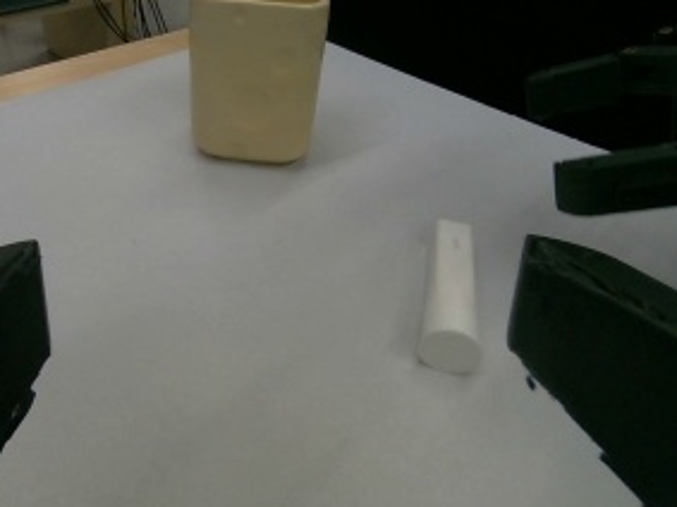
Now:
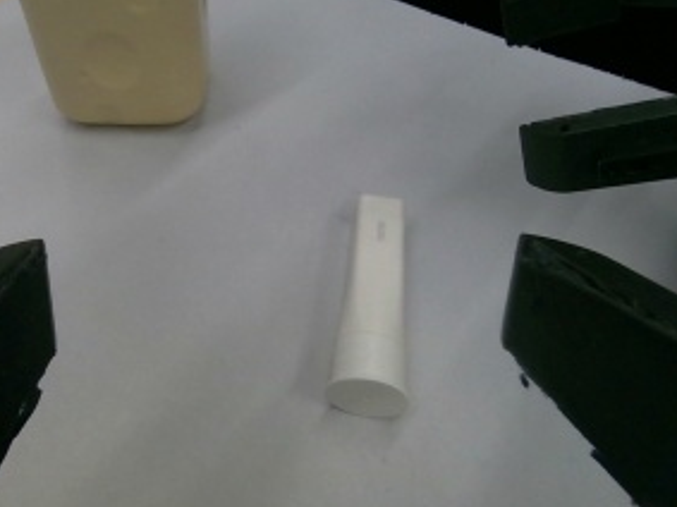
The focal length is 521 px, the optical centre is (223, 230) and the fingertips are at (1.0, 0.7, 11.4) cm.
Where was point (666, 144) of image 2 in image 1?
[666, 177]
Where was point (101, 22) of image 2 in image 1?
[250, 78]
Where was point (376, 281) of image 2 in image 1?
[454, 273]
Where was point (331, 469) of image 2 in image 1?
[420, 403]
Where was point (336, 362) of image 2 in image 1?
[424, 325]
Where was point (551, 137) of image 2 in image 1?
[579, 171]
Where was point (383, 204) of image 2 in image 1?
[457, 227]
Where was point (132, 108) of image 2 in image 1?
[257, 147]
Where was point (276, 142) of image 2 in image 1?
[365, 183]
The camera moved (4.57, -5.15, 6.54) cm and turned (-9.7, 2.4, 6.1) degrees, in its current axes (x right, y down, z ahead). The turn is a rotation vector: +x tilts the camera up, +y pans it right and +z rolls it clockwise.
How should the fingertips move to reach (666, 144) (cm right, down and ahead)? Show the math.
Same point in image 1: (666, 177)
Lens distortion: small
With the camera's turn undone = (666, 177) rotated by (9.7, -2.4, -6.1) degrees = (633, 42)
Shift in y = 42 - 144 = -102 px
Pixels from centre = 42 - 230 = -188 px
Depth = (focal length * move down - pixels from centre * move ahead) / shift = (521 * (-5.15) - (-188) * 6.54) / (-102) = (-2683.15 - (-1229.52)) / (-102) = -1453.63 / (-102) = 14.3 cm
Right of the camera = (x - centre x) * depth / focal length = (666 - 223) * 14.3 / 521 = 12.2 cm
Down from the camera = (y - centre y) * depth / focal length = (144 - 230) * 14.3 / 521 = -2.4 cm
From the fingertips = (right, down, depth) - fingertips = (12.2, -2.4, 14.3) - (1.0, 0.7, 11.4) = (11.2, -3.1, 2.9) cm
If I closed now, would that point be between the fingertips? no
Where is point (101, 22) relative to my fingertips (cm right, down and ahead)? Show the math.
Same point in image 1: (250, 78)
Lens distortion: small
With the camera's turn undone = (250, 78) rotated by (9.7, -2.4, -6.1) degrees = (207, -24)
Shift in x = 207 - 101 = 106 px
Pixels from centre = 207 - 223 = -16 px
Depth = (focal length * move right - pixels from centre * move ahead) / shift = (521 * 4.57 - (-16) * 6.54) / 106 = (2380.97 - (-104.64)) / 106 = 2485.61 / 106 = 23.4 cm
Right of the camera = (x - centre x) * depth / focal length = (101 - 223) * 23.4 / 521 = -5.5 cm
Down from the camera = (y - centre y) * depth / focal length = (22 - 230) * 23.4 / 521 = -9.3 cm
From the fingertips = (right, down, depth) - fingertips = (-5.5, -9.3, 23.4) - (1.0, 0.7, 11.4) = (-6.5, -10.0, 12.0) cm
If I closed now, would that point be between the fingertips? no
